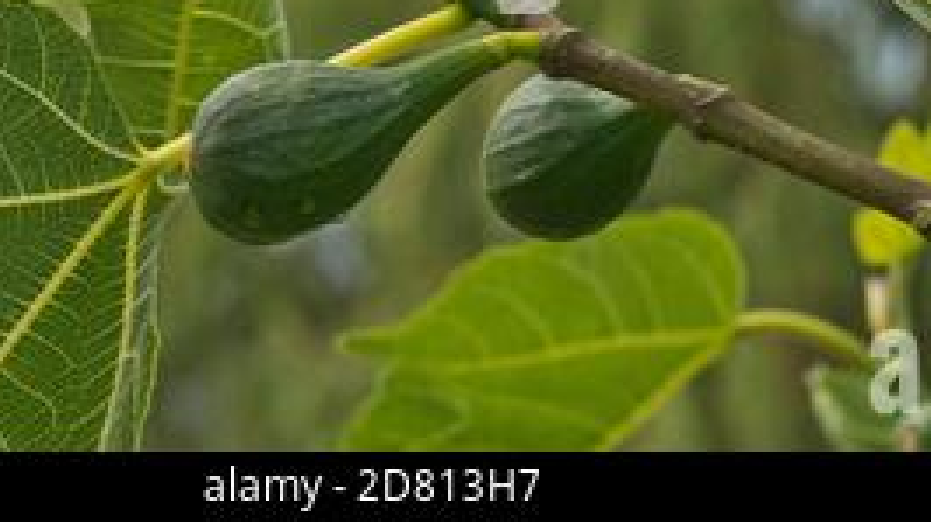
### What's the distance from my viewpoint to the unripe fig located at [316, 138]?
65.2 centimeters

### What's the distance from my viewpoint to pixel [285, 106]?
65.3 centimeters

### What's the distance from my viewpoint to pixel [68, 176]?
72.1 centimeters

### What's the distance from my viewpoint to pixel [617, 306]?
96.4 centimeters

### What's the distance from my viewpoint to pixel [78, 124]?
71.8 centimeters

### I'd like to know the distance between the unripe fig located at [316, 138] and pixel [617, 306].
32.5 centimeters

